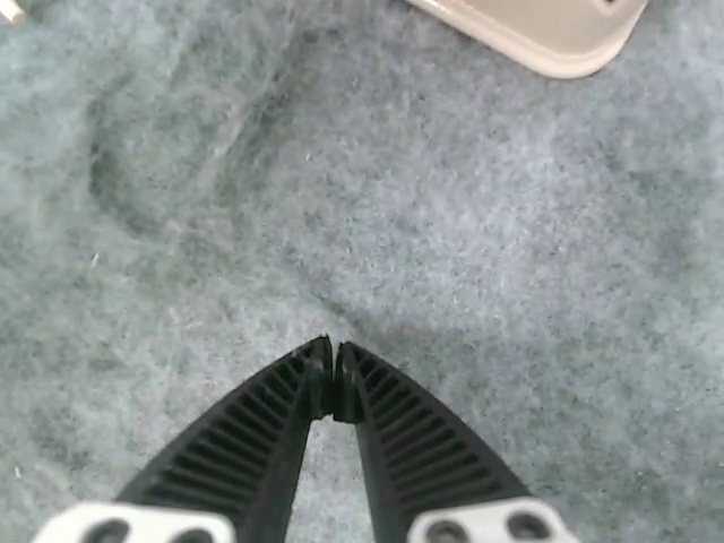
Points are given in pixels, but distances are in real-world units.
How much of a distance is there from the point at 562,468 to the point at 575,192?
7.5cm

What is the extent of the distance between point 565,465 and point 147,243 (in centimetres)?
12.8

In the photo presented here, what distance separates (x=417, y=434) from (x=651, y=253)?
9.2cm

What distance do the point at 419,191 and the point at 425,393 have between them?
61 millimetres

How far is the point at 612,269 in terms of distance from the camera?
14.3cm

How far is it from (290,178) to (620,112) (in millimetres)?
95

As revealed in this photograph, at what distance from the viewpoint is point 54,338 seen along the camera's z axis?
141 millimetres

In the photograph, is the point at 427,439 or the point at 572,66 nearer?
the point at 427,439

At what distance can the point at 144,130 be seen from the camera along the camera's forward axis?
0.477 feet

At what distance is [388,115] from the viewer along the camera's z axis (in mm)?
146

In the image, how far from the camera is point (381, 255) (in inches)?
5.61

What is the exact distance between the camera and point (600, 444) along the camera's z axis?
0.138 metres

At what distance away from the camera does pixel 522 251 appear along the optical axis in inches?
5.62

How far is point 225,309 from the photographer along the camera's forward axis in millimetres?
141

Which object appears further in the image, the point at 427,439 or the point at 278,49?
the point at 278,49

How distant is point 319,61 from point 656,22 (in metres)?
0.097

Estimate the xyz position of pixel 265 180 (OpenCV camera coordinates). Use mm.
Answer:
(-25, -24, 144)

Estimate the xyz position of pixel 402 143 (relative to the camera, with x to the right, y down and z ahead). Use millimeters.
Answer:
(13, -34, 145)

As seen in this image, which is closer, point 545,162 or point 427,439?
point 427,439

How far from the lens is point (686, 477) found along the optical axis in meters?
0.137

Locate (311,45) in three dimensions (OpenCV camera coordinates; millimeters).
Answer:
(-13, -63, 148)
